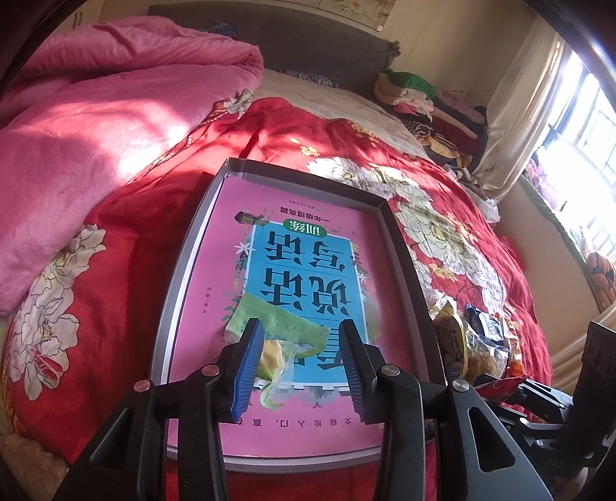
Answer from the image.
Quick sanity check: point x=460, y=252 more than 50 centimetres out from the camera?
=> No.
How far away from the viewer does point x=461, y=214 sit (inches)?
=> 19.2 inches.
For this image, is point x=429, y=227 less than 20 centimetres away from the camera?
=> No.
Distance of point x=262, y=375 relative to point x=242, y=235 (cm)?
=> 14.2 centimetres.
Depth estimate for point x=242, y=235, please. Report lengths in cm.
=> 23.4 centimetres.
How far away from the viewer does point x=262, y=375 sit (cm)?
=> 13.9 centimetres.
